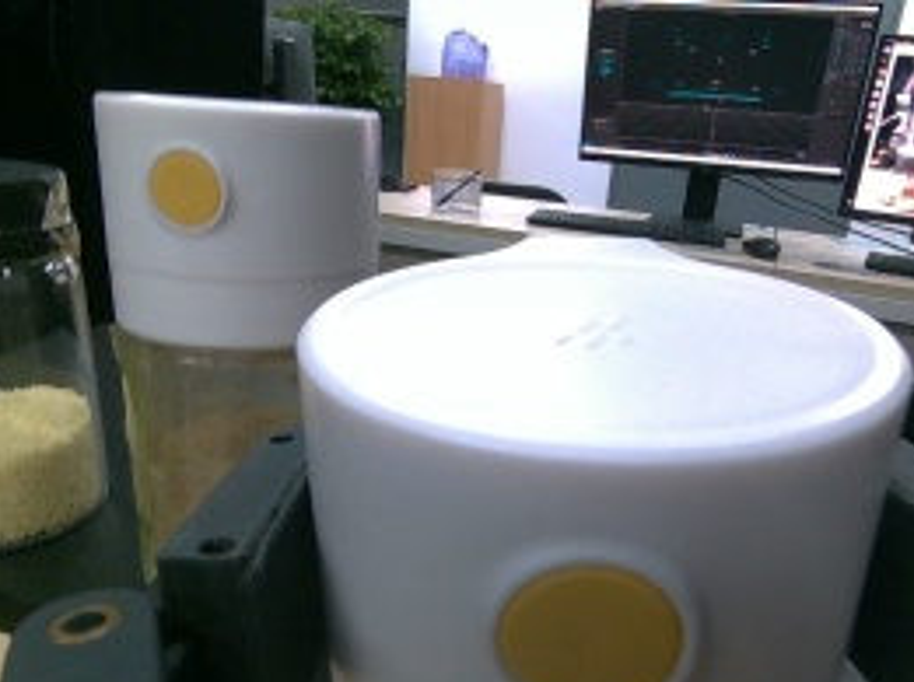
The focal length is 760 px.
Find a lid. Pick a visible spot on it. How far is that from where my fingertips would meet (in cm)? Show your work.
Where the fingertips would meet: pixel (565, 460), depth: about 11.2 cm
Lid: pixel (607, 526), depth: about 5.8 cm
Forward = object depth - fingertip depth = 5.8 - 11.2 = -5.4 cm
Right of the fingertips: about -0.1 cm
Down from the fingertips: about 0.2 cm
Straight-line distance = sqrt(forward^2 + right^2 + down^2) = sqrt((-5.4)^2 + (-0.1)^2 + 0.2^2) = 5.4 cm
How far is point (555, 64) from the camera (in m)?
4.250
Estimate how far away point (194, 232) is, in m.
0.146
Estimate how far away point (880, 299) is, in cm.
136.1
